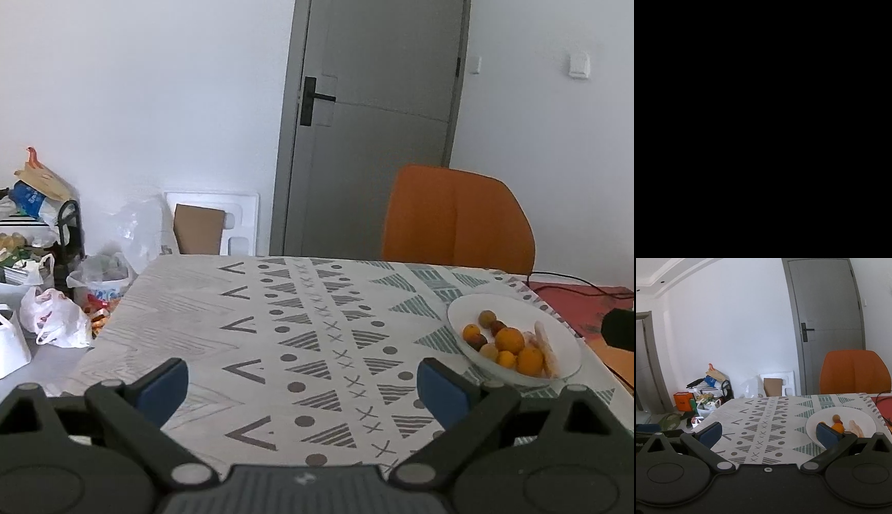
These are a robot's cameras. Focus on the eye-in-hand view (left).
1. Estimate depth: the orange chair at (457, 222). Answer in mm. Reply in plain English.
Looking through the camera, the orange chair at (457, 222) is about 1005 millimeters away.
2. what depth is the white bowl at (468, 312) at
Answer in mm. Reply in plain English.
Relative to the camera, the white bowl at (468, 312) sits at a depth of 523 millimeters.
3. Quick one: depth of the spot at (8, 140)? Answer in mm. Reply in plain English.
The distance from the camera to the spot at (8, 140) is 1465 millimeters.
4. Please tell me the depth of the spot at (447, 179) as seen from the camera. Answer in mm. Reply in plain English.
The distance from the camera to the spot at (447, 179) is 993 millimeters.
5. Tell me the distance between the orange chair at (457, 222) and the white bowl at (468, 312). Answer in mm. Reply in plain English.
The vector from the orange chair at (457, 222) to the white bowl at (468, 312) has a length of 539 millimeters.
6. Which is the more distant of the spot at (226, 259) and the grey door at (380, 84)? Reply in plain English.
Of the two, the spot at (226, 259) and the grey door at (380, 84), the farther is the grey door at (380, 84).
7. Compare the depth of the spot at (410, 311) and the spot at (27, 145). Which is farther? Reply in plain English.
Comparing the spot at (27, 145) and the spot at (410, 311), the more distant object is the spot at (27, 145).
